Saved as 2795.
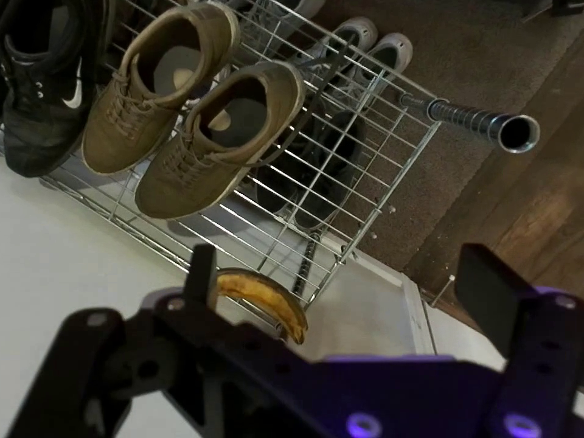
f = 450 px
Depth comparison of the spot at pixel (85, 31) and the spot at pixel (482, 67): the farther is the spot at pixel (482, 67).
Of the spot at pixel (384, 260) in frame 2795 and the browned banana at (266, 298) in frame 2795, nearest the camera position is the browned banana at (266, 298) in frame 2795.
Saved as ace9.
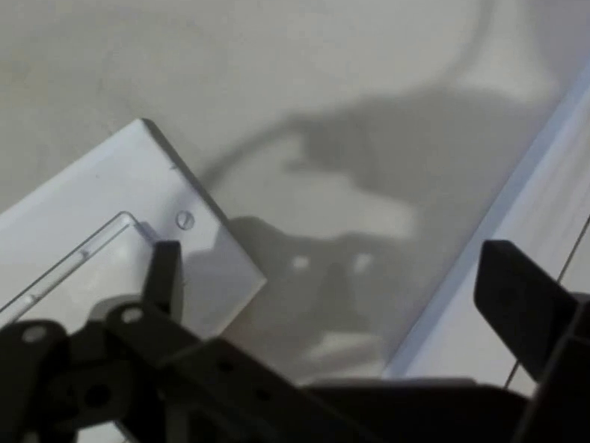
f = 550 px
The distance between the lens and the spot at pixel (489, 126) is 33.3 cm.
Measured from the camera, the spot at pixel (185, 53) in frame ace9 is 21.7 cm away.
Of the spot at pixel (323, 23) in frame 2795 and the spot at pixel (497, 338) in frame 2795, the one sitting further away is the spot at pixel (323, 23) in frame 2795.
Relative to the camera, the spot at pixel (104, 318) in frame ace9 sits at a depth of 11.1 cm.
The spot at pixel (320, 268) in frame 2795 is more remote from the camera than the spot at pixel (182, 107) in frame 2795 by 49.1 cm.
